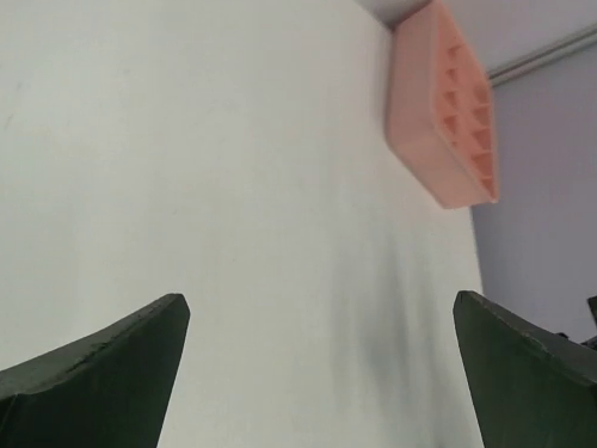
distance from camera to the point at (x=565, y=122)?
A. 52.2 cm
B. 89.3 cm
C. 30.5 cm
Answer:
B
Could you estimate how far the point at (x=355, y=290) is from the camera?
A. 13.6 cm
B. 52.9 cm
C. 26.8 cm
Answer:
B
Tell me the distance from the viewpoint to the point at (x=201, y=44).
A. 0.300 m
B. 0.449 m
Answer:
B
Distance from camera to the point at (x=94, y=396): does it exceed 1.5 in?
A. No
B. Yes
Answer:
B
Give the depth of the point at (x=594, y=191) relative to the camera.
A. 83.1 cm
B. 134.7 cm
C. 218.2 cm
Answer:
A
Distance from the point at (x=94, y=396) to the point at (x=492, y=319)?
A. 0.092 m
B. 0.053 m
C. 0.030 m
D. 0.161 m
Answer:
A
